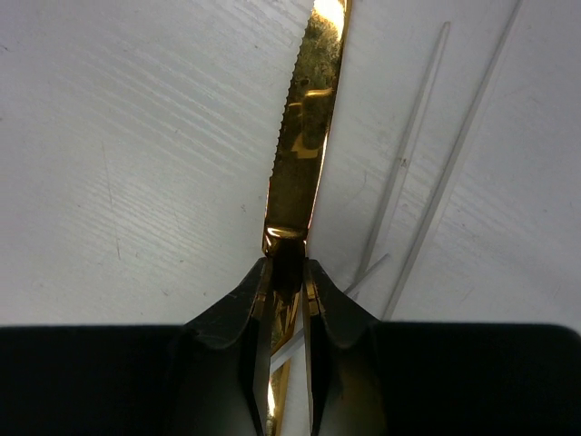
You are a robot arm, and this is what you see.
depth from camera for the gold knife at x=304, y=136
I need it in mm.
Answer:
134 millimeters from the camera.
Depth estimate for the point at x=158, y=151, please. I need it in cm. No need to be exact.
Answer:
14 centimeters, roughly.
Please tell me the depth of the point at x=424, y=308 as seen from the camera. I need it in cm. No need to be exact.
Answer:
Looks like 16 centimeters.
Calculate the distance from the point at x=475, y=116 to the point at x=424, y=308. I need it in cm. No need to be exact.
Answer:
Looks like 8 centimeters.
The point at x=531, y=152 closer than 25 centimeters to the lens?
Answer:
yes
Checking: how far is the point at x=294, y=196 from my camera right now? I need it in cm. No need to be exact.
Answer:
Roughly 14 centimeters.
